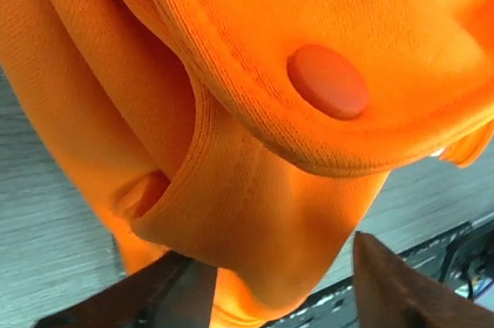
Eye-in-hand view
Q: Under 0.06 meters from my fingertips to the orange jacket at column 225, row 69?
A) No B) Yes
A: A)
